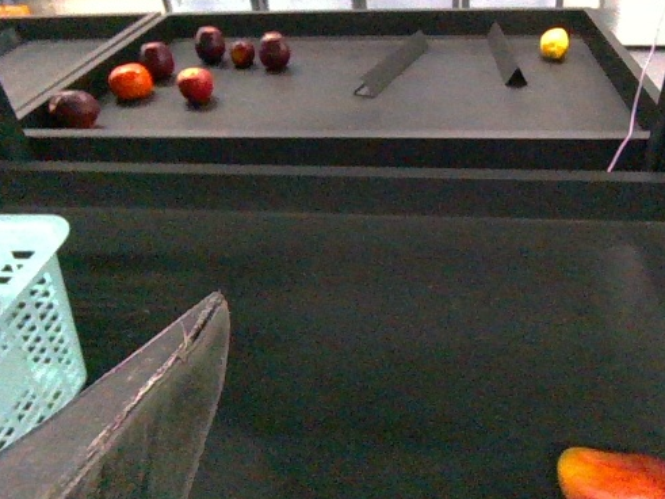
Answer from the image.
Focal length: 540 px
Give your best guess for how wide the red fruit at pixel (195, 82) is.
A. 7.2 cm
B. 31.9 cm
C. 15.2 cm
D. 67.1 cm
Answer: A. 7.2 cm
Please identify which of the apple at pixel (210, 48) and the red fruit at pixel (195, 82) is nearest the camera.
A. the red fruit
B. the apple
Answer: A. the red fruit
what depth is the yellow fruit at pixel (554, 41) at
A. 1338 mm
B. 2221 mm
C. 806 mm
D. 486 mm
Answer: A. 1338 mm
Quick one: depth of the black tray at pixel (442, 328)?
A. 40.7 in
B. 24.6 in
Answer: B. 24.6 in
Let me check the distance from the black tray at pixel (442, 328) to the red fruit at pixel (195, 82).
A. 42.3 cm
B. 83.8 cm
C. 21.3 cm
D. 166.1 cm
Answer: B. 83.8 cm
